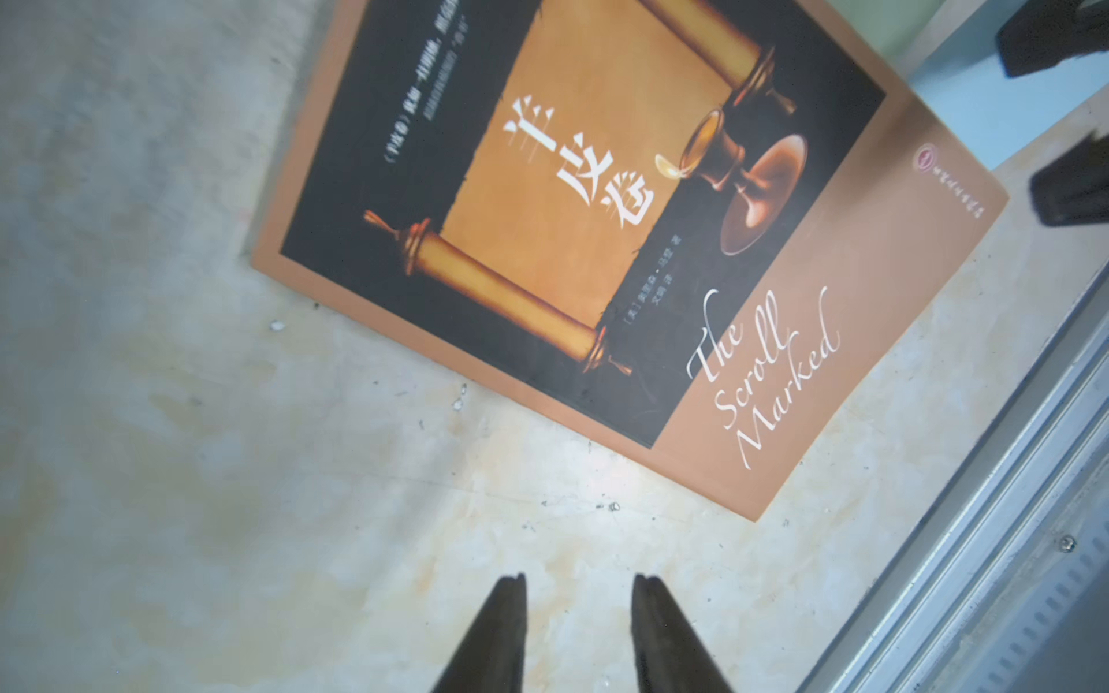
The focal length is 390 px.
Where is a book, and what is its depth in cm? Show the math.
Position in the image: (652, 208)
Opposite edges: (329, 31), (910, 322)
Size in the image = √((910 − 329)² + (322 − 31)²) = 650 px
True size ≈ 22.1 cm
Depth = focal length × true size ÷ size in the image = 390 × 22.1 ÷ 650 = 13.3 cm
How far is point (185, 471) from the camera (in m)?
0.133
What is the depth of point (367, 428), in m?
0.141
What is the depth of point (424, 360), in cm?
14.0
